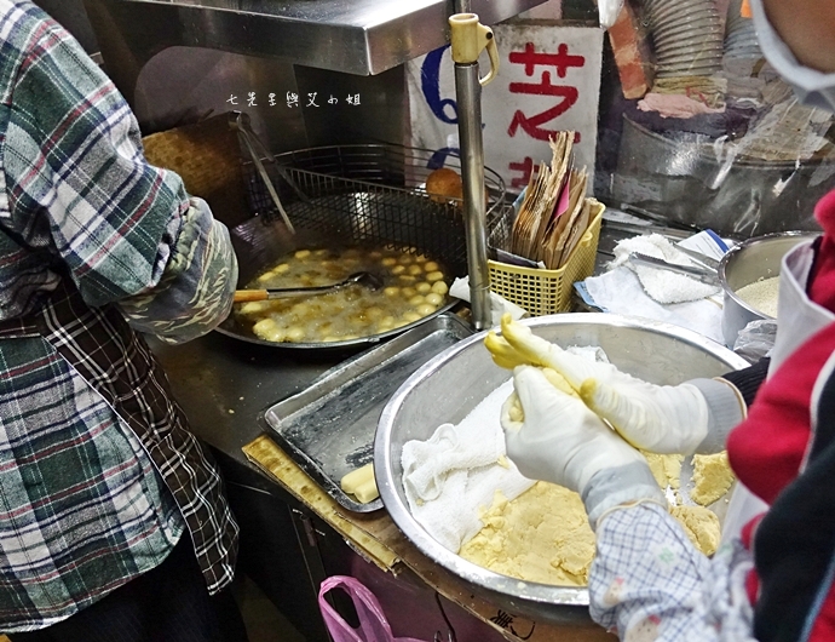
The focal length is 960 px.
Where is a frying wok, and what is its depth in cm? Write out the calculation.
Location: (356, 217)
Endpoints: (232, 234), (504, 195)
Size in pixels = √((504 - 232)² + (234 - 195)²) = 275 px
True size ≈ 57.1 cm
Depth = focal length · true size / size in pixels = 960 · 57.1 / 275 = 199.3 cm
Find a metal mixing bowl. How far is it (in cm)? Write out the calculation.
Location: (476, 382)
Endpoints: (399, 527), (664, 324)
Size in pixels = √((664 - 399)² + (527 - 324)²) = 334 px
True size ≈ 46.4 cm
Depth = focal length · true size / size in pixels = 960 · 46.4 / 334 = 133.4 cm
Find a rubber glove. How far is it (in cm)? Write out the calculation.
Location: (635, 397)
Endpoints: (488, 344), (727, 431)
Size in pixels = √((727 - 488)² + (431 - 344)²) = 254 px
True size ≈ 27.8 cm
Depth = focal length · true size / size in pixels = 960 · 27.8 / 254 = 105.1 cm
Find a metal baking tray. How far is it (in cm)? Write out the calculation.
Location: (353, 406)
Endpoints: (298, 462), (445, 314)
Size in pixels = √((445 - 298)² + (462 - 314)²) = 209 px
True size ≈ 31.0 cm
Depth = focal length · true size / size in pixels = 960 · 31.0 / 209 = 142.4 cm
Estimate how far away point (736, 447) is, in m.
0.832
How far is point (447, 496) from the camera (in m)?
1.253
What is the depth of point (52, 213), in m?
1.105
